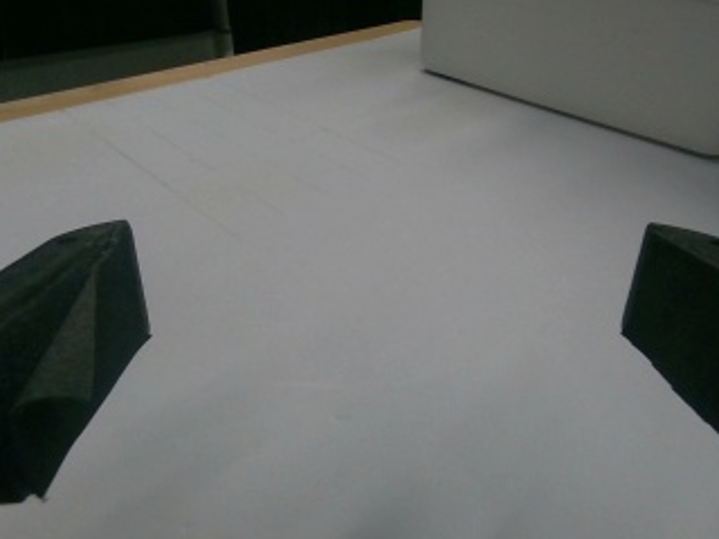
camera to the spot at pixel 10,254 longer than camera to the spot at pixel 75,39?
[A] Yes [B] No
[B] No
What's the z-distance of the box at pixel 614,68 from the camera?
[A] 230 centimeters [B] 121 centimeters [C] 64 centimeters [D] 33 centimeters
[D] 33 centimeters
Check whether the distance from the camera to the spot at pixel 219,252 exceeds 52 centimeters.
[A] No [B] Yes
[A] No
the spot at pixel 441,380 vs the spot at pixel 198,77, which is further away
[A] the spot at pixel 198,77 [B] the spot at pixel 441,380
[A] the spot at pixel 198,77
How distant is the spot at pixel 75,39 from the box at pixel 614,68?
[A] 356 centimeters [B] 168 centimeters
[B] 168 centimeters
Give the depth of the spot at pixel 589,409 relative to the camera.
[A] 54 centimeters [B] 9 centimeters [C] 17 centimeters [D] 30 centimeters
[C] 17 centimeters
Depth to the spot at pixel 320,454, please.
[A] 31 centimeters [B] 15 centimeters
[B] 15 centimeters
